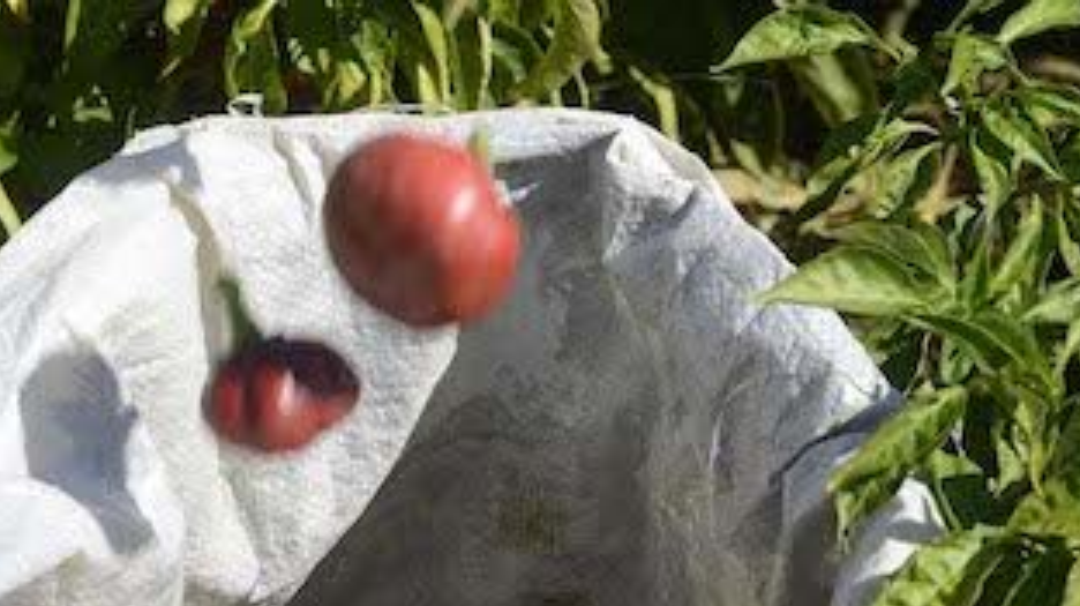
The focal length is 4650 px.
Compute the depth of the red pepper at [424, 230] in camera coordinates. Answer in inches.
Approximately 67.6 in.

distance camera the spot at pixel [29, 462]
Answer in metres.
Approximately 1.667 m.

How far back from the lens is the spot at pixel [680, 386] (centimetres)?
Approximately 174.5 cm.

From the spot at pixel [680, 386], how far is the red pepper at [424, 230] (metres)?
Approximately 0.115 m.

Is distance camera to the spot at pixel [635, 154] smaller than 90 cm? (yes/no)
No.

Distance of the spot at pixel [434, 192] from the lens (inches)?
Approximately 67.3 in.

